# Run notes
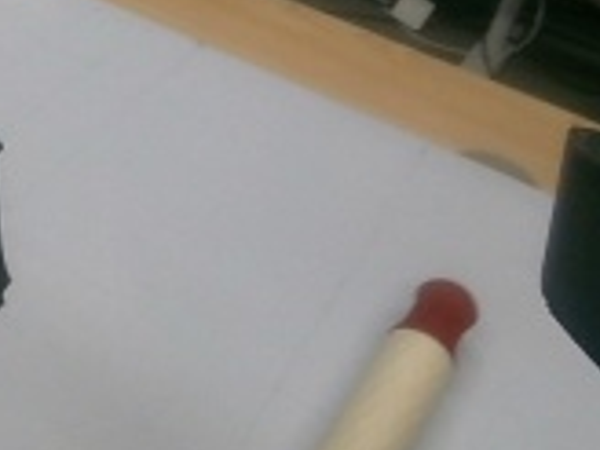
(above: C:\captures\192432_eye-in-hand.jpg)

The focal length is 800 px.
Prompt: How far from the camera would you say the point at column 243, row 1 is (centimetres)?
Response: 45.8

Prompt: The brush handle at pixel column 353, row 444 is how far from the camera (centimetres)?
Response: 23.0

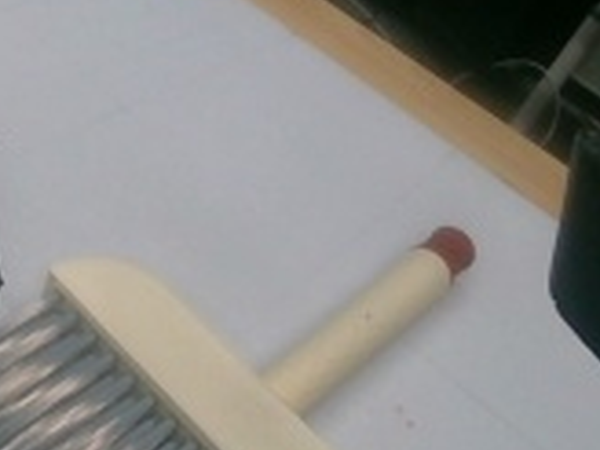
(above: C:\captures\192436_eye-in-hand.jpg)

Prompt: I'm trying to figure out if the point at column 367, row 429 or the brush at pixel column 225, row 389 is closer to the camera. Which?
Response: brush at pixel column 225, row 389

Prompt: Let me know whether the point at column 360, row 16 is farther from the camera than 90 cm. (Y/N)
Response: Y

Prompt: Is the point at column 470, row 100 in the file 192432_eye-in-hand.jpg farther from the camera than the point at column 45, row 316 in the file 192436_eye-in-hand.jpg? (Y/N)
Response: Y

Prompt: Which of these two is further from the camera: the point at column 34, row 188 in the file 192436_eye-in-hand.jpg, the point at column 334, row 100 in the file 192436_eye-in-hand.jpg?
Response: point at column 334, row 100 in the file 192436_eye-in-hand.jpg

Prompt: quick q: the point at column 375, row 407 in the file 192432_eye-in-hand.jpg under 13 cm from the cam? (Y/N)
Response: N

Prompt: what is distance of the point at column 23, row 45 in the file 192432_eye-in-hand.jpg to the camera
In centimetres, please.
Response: 35.9

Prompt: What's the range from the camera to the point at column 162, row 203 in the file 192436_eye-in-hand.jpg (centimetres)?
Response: 33.9

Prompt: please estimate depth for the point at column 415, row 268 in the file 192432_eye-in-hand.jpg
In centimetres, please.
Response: 31.1

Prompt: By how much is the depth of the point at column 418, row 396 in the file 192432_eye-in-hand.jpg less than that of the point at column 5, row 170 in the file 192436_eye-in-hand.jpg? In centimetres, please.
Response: 6.7

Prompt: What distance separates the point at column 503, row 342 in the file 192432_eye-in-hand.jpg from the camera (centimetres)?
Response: 29.4

